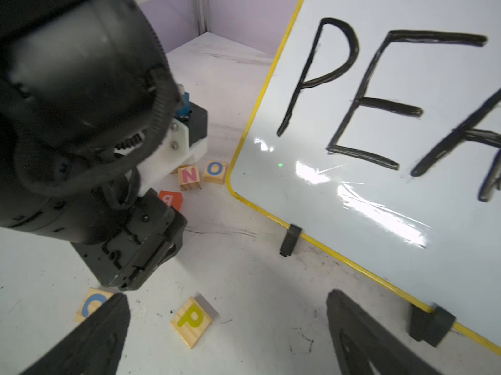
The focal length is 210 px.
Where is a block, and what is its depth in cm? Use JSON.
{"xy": [192, 321], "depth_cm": 20.4}
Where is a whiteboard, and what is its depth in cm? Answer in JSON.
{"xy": [415, 228], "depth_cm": 19.9}
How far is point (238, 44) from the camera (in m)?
0.566
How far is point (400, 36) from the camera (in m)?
0.207
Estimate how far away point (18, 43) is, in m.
0.064
